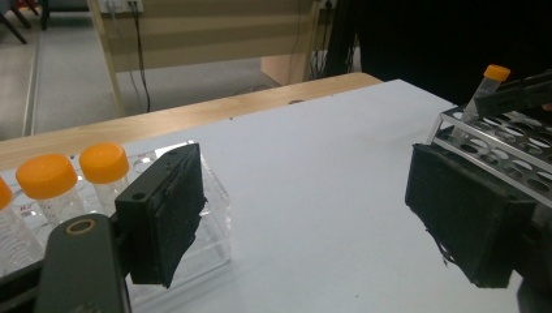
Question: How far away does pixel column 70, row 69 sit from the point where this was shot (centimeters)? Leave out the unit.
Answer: 215.3

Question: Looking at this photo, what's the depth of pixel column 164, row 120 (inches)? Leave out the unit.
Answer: 17.0

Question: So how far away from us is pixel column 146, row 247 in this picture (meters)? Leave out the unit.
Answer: 0.066

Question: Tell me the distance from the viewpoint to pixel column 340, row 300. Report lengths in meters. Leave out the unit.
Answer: 0.215

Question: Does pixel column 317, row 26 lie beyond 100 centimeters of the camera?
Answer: yes

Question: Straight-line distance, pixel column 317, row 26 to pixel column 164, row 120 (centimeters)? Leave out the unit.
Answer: 153.4

